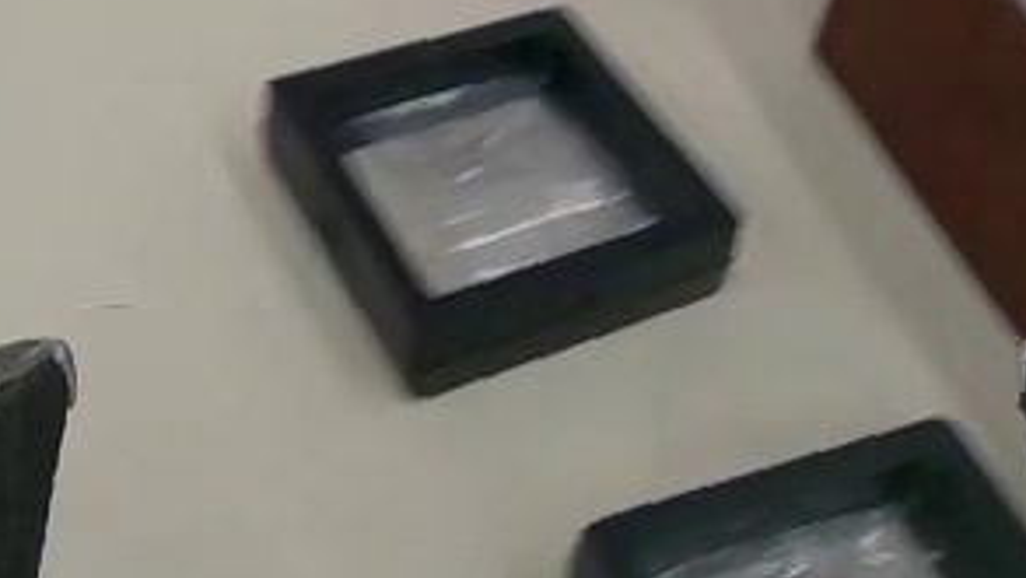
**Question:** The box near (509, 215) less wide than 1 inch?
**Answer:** No

